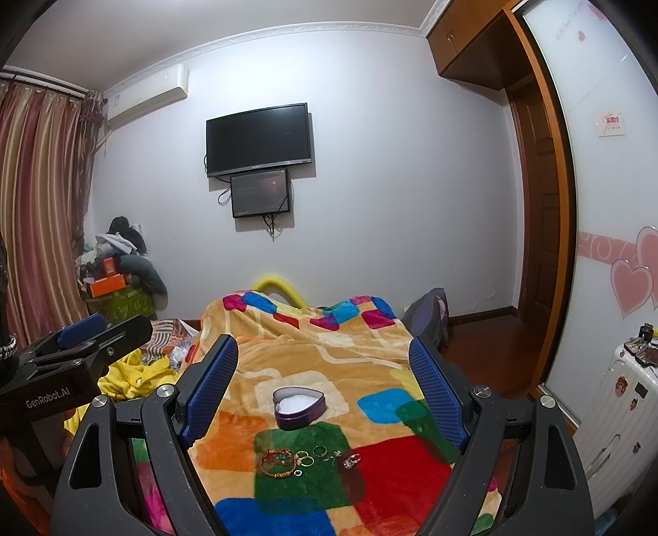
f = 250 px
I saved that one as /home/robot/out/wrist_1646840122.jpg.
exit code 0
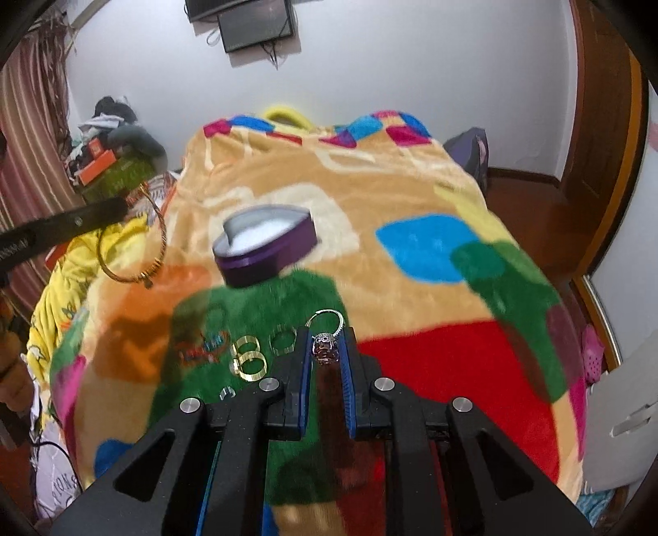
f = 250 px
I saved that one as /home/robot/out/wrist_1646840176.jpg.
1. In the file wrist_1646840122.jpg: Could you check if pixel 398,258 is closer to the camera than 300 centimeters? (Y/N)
Y.
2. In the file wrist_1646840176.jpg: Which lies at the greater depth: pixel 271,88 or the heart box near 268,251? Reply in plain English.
Pixel 271,88 is further.
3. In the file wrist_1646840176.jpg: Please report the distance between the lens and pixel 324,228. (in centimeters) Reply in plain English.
26.9 centimeters or so.
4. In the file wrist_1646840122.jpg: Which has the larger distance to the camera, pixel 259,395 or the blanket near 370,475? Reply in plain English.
My answer is pixel 259,395.
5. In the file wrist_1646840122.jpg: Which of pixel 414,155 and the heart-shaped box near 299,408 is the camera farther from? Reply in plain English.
The more distant is pixel 414,155.
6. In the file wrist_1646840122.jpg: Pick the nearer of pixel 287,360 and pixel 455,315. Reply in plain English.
I'd say pixel 287,360.
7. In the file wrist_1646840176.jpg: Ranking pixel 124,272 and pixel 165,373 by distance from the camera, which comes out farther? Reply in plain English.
That's pixel 124,272.
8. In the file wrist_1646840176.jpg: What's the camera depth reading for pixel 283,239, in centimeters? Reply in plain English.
21.8 centimeters.
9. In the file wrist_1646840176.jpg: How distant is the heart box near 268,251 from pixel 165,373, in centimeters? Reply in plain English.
Looks like 13.1 centimeters.
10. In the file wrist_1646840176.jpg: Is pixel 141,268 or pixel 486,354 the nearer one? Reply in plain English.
Pixel 486,354 is nearer.
